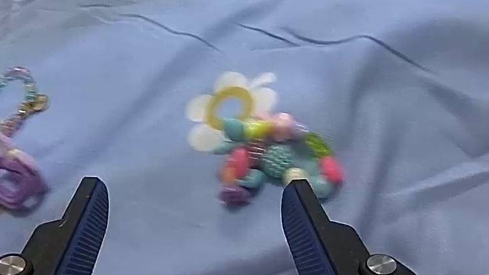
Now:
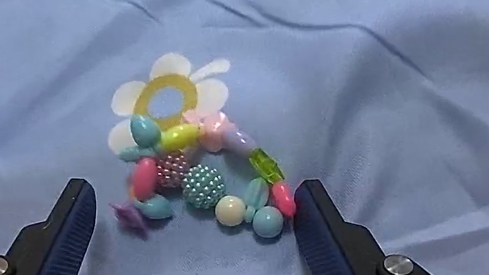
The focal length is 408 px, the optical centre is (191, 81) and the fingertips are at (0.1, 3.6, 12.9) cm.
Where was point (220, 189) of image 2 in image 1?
[288, 165]
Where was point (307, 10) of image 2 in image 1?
[328, 29]
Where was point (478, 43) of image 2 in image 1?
[459, 38]
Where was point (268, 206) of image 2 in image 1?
[320, 174]
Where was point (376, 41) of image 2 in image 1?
[380, 47]
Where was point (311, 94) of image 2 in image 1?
[336, 91]
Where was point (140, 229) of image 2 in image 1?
[241, 199]
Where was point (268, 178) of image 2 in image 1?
[318, 152]
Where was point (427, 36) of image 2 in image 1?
[421, 38]
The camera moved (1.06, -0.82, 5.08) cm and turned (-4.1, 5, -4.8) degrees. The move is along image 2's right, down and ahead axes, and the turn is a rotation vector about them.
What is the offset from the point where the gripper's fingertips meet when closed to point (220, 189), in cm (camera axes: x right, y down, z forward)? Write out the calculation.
In image 1: (288, 165)
Lens distortion: small
With the camera's turn undone = (288, 165) rotated by (4.1, -5, 4.8) degrees = (244, 140)
Shift in y = 140 - 189 = -49 px
Pixels from centre = 140 - 81 = 59 px
Depth = (focal length * move down - pixels from centre * move ahead) / shift = (408 * (-0.82) - 59 * 5.08) / (-49) = (-334.56 - 299.72) / (-49) = -634.28 / (-49) = 12.9 cm
Right of the camera = (x - centre x) * depth / focal length = (220 - 191) * 12.9 / 408 = 0.9 cm
Down from the camera = (y - centre y) * depth / focal length = (189 - 81) * 12.9 / 408 = 3.4 cm
Offset = (right, down, depth) - fingertips = (0.9, 3.4, 12.9) - (0.1, 3.6, 12.9) = (0.8, -0.2, 0.0) cm
Between the fingers? yes
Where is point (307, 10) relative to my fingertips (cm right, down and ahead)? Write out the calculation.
In image 1: (328, 29)
Lens distortion: too large to triangulate
Depth by eye: about 15.4 cm
Right of the camera: about 4.6 cm
Down from the camera: about -2.8 cm
Offset = (right, down, depth) - fingertips = (4.6, -2.8, 15.4) - (0.1, 3.6, 12.9) = (4.5, -6.4, 2.5) cm
Between the fingers? no
